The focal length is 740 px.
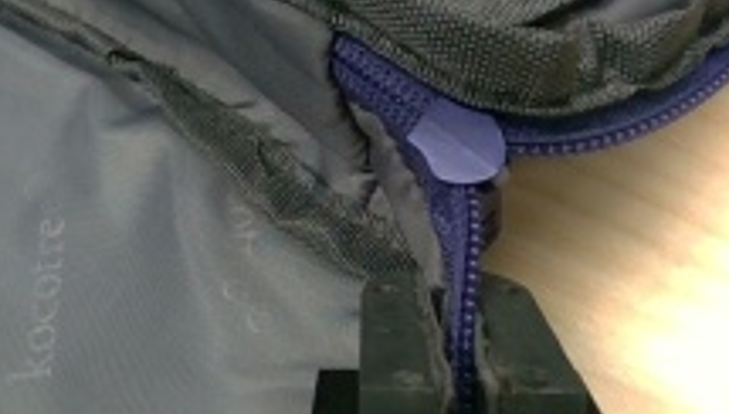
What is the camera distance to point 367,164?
0.119 metres

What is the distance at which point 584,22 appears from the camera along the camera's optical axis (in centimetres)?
8.8

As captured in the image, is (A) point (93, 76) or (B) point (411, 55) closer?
(B) point (411, 55)

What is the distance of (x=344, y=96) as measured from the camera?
10.0 cm

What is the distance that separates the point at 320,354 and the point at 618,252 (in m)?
0.060

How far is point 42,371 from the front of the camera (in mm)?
121

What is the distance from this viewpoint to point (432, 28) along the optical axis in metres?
0.086

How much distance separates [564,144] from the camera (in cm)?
8.7

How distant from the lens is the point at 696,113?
14.5cm

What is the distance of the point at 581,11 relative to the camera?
0.089 metres

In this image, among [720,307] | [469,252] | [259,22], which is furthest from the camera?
[720,307]

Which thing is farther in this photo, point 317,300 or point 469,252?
point 317,300

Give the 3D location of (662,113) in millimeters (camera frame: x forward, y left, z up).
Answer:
(88, -35, 11)

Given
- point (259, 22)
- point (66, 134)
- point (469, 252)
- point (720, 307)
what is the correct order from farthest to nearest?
1. point (66, 134)
2. point (720, 307)
3. point (259, 22)
4. point (469, 252)

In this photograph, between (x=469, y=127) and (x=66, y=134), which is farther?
(x=66, y=134)

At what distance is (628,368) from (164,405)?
77 mm

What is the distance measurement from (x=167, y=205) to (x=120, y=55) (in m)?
0.045

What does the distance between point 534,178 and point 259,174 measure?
52 millimetres

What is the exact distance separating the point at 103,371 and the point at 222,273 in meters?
0.025

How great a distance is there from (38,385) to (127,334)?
0.67 inches

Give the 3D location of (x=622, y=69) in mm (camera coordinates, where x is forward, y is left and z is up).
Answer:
(88, -30, 16)

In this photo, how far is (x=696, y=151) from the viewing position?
0.141 m

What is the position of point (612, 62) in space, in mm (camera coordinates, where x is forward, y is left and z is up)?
(88, -29, 17)
